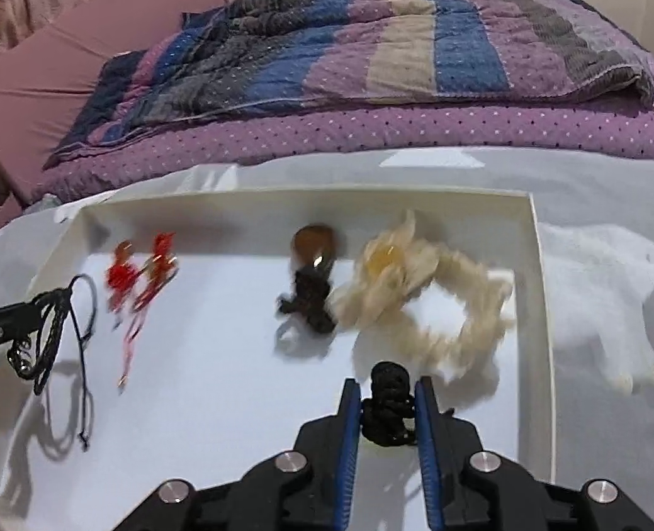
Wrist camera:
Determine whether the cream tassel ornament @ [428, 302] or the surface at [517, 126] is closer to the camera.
The cream tassel ornament @ [428, 302].
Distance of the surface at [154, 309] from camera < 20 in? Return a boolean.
true
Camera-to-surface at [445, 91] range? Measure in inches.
Its depth is about 30.2 in.
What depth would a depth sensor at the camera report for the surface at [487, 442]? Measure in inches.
Roughly 5.4 in.
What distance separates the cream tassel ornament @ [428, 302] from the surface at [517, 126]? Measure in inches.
Just about 27.4 in.
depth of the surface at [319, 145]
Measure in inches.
I'd say 33.3 in.
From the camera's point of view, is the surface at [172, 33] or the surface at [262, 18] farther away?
That would be the surface at [172, 33].
